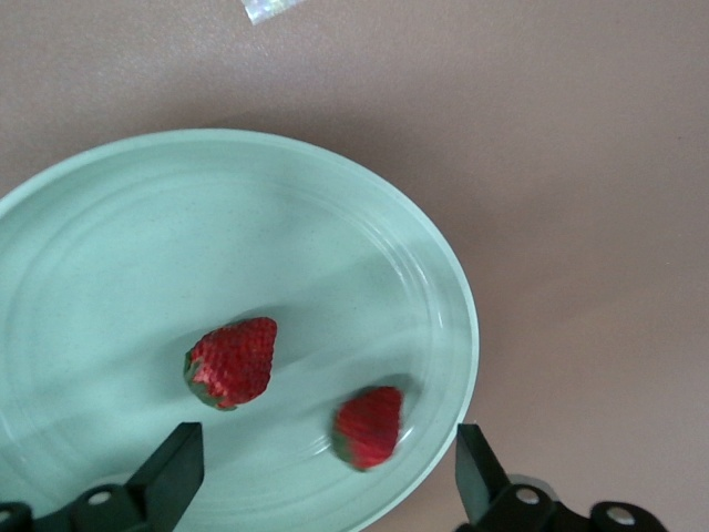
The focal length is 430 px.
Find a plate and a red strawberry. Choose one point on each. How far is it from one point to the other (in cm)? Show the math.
Plate: at (149, 241), depth ≈ 15.6 cm
Red strawberry: at (227, 365), depth ≈ 15.9 cm
Difference across the image ≈ 5.4 cm
Depth difference = 15.9 - 15.6 = 0.3 cm
Total distance = sqrt(difference across the image^2 + depth difference^2) = sqrt(5.4^2 + 0.3^2) = 5.4 cm
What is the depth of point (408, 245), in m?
0.168
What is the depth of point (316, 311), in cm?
18.1
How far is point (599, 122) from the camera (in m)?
0.182
